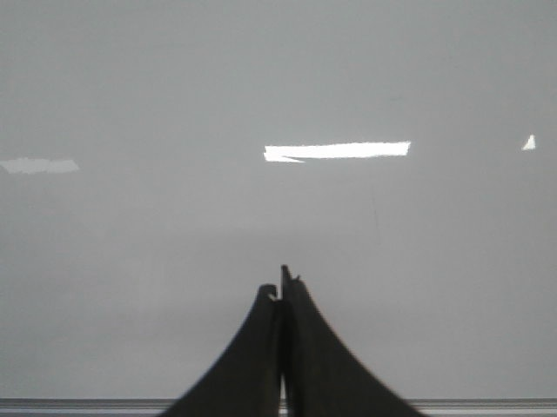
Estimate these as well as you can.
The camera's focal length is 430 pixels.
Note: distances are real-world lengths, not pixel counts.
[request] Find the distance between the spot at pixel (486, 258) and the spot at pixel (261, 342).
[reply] 32.0 centimeters.
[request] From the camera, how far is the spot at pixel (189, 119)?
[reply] 35.9 centimeters.
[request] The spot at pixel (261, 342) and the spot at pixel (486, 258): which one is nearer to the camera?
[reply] The spot at pixel (261, 342).
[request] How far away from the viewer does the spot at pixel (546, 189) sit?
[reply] 34.6 centimeters.
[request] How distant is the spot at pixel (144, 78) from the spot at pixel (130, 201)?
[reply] 10.4 centimeters.
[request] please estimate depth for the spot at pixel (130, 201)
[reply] 36.6 centimeters.
